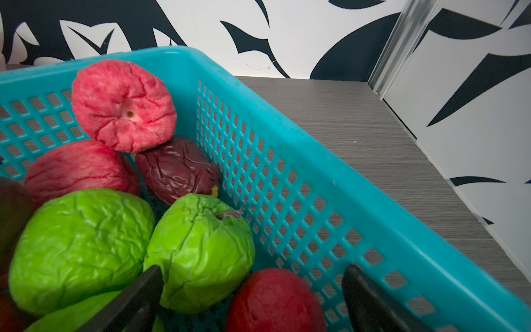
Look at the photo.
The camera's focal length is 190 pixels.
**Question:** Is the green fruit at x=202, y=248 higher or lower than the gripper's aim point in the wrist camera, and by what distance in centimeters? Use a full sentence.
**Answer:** Seen from the wrist camera, the green fruit at x=202, y=248 sits off the gripper axis vertically, at 1.4 cm up.

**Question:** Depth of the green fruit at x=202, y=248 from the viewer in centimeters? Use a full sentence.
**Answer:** The green fruit at x=202, y=248 sits 9.1 cm from the camera.

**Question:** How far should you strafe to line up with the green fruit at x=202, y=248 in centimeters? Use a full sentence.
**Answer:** In the left-right direction, the green fruit at x=202, y=248 is displaced from the claw by 2.8 cm to the left.

